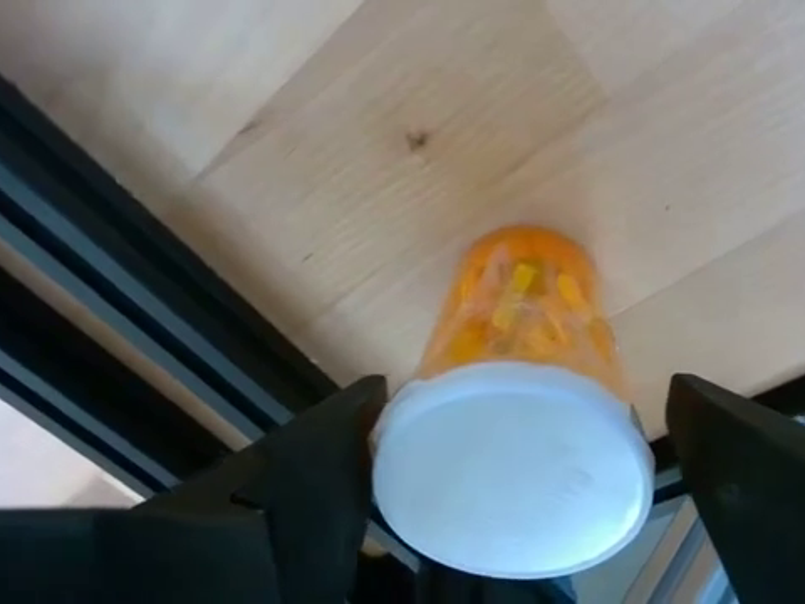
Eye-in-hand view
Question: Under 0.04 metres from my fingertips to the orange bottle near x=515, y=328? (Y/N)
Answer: Y.

